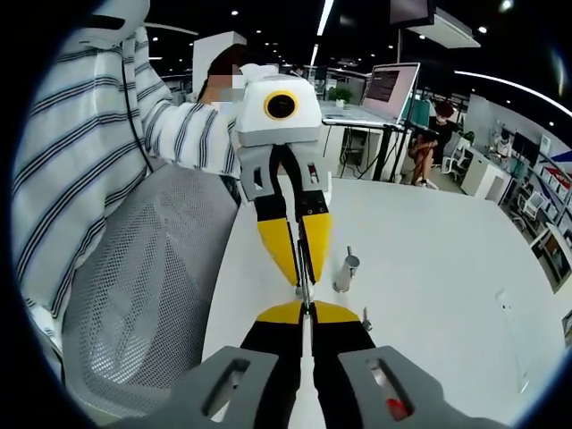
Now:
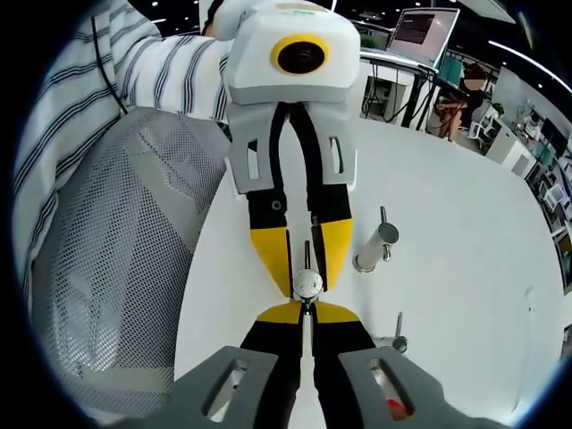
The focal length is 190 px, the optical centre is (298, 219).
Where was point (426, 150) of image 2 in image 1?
[393, 197]
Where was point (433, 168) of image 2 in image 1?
[397, 212]
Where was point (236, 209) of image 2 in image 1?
[245, 253]
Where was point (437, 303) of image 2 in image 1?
[403, 310]
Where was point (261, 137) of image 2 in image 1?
moved
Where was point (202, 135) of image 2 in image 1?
[212, 195]
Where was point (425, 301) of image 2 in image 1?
[392, 310]
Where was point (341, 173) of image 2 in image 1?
moved
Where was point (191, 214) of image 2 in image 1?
[207, 257]
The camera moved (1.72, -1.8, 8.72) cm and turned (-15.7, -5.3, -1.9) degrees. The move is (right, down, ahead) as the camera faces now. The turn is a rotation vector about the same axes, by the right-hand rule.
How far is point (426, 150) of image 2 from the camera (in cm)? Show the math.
Match in image 1: (393, 197)
Lens distortion: too large to triangulate
Depth ~ 33.0 cm
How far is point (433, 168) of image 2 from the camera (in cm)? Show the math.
Match in image 1: (397, 212)
Lens distortion: too large to triangulate
Depth ~ 29.4 cm
